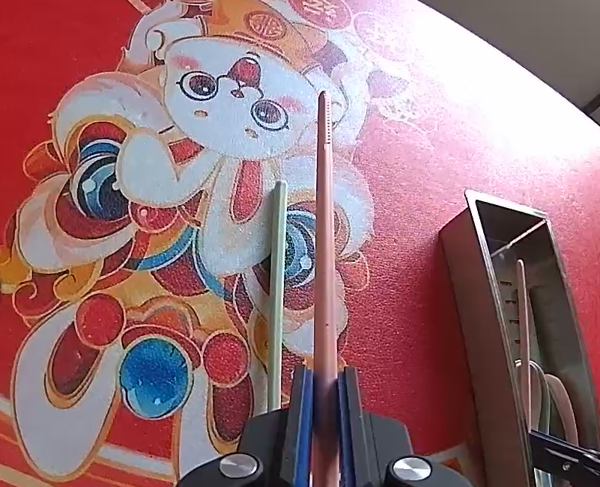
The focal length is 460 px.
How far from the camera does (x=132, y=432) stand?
187 mm

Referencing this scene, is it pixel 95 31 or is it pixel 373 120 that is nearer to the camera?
pixel 95 31

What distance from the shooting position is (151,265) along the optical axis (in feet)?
0.749

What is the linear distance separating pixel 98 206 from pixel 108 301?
5.4 cm

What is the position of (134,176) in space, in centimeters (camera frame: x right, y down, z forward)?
(-9.3, -3.8, 24.7)

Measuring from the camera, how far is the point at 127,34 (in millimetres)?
294

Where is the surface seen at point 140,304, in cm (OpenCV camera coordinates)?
(-7.9, 2.9, 21.7)

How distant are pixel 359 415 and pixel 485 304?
205mm

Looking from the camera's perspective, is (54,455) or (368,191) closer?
(54,455)

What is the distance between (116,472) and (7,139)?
18.9 cm

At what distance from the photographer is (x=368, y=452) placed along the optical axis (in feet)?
0.282

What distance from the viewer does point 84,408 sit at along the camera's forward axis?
182 millimetres

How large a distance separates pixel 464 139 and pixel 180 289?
299mm

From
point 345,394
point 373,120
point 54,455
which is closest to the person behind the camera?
point 345,394

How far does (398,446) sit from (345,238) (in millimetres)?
207

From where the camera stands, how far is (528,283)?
33.7 cm

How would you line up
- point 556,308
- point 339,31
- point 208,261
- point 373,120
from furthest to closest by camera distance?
point 339,31, point 373,120, point 556,308, point 208,261

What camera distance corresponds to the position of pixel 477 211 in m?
0.311

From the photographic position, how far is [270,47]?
348 millimetres

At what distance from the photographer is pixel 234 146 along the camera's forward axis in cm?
28.6

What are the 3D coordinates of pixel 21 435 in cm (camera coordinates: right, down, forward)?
(-12.4, 8.3, 16.4)

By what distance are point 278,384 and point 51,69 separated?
0.240 meters

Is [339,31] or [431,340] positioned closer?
[431,340]
